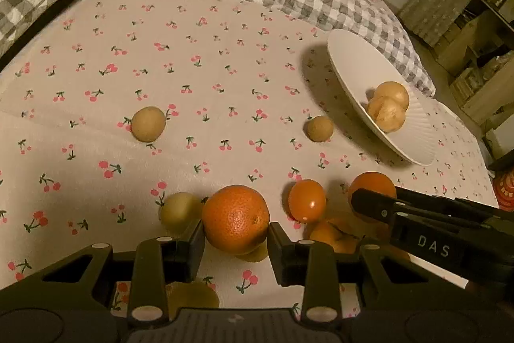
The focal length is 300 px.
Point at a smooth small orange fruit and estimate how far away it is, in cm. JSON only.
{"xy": [307, 199], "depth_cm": 22.7}
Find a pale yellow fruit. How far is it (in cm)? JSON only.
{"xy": [180, 212], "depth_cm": 19.0}
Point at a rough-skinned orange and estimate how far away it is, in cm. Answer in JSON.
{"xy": [235, 220], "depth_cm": 14.2}
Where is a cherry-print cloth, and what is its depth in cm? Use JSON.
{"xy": [124, 66], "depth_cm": 26.4}
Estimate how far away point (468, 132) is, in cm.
51.8
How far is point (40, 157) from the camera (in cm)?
18.9
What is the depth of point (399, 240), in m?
0.148
